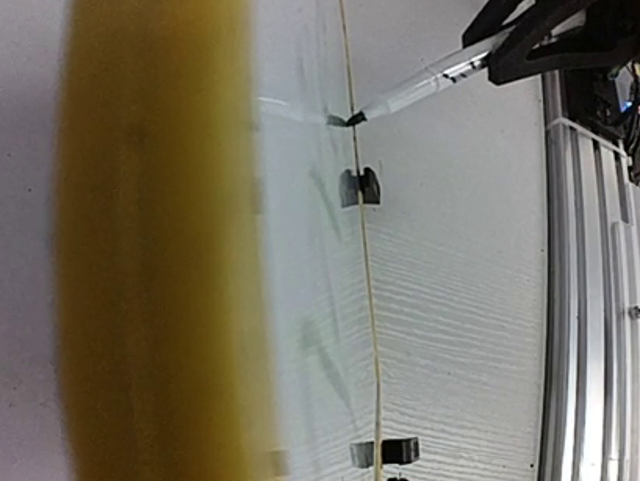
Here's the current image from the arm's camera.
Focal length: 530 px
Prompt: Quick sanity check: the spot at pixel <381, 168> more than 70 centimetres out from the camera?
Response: no

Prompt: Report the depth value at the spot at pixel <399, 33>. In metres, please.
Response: 0.420 metres

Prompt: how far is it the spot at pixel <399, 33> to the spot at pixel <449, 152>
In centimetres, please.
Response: 11.7 centimetres

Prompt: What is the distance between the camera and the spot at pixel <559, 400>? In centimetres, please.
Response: 33.0 centimetres

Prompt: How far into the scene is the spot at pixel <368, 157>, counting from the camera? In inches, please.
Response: 14.0 inches

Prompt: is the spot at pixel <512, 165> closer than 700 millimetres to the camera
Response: yes

